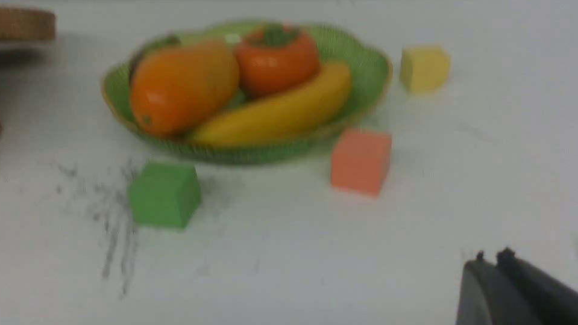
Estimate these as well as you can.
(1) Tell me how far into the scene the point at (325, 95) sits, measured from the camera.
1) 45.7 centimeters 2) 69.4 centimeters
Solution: 1) 45.7 centimeters
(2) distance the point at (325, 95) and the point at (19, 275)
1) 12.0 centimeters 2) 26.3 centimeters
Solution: 2) 26.3 centimeters
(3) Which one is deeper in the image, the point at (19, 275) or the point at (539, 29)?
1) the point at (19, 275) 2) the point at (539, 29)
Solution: 2) the point at (539, 29)
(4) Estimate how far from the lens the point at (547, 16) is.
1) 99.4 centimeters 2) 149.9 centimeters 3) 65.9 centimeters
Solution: 3) 65.9 centimeters
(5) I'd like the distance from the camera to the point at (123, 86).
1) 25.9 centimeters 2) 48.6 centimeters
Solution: 2) 48.6 centimeters
